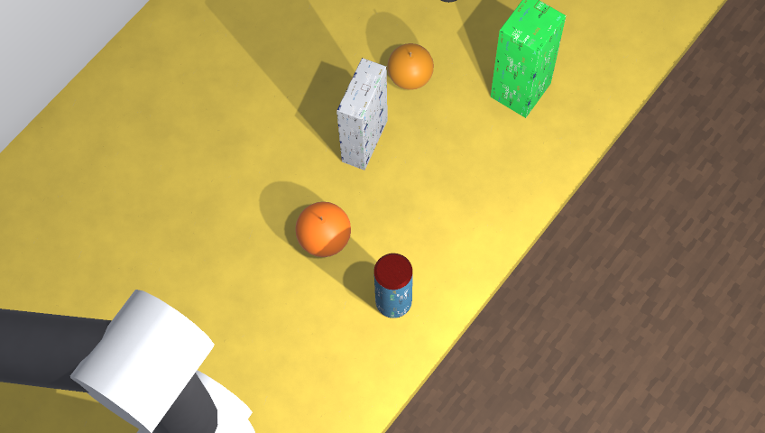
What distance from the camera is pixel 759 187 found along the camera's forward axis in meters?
2.675

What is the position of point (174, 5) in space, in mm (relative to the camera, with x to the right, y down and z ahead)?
(-332, -337, 2108)

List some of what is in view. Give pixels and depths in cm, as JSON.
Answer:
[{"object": "box", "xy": [527, 55], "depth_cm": 186.1}]

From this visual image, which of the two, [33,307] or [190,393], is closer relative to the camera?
[190,393]

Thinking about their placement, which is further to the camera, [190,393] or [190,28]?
[190,28]

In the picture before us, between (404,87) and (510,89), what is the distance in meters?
0.162

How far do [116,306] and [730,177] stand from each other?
135.2 cm

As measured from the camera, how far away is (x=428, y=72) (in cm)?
200.3

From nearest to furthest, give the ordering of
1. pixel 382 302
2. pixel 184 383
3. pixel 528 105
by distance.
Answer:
pixel 184 383, pixel 382 302, pixel 528 105

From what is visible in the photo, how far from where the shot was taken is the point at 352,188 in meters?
1.984

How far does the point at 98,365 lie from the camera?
1.374m

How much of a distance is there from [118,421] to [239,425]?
0.888 feet

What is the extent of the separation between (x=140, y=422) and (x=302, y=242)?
571 millimetres

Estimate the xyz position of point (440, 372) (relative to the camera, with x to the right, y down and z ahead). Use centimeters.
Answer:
(11.2, 29.9, 253.7)

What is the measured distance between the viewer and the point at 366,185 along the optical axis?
6.516 feet

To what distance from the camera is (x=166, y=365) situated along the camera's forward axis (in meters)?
1.383

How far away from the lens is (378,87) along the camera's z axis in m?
1.867

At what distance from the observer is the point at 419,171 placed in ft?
6.540
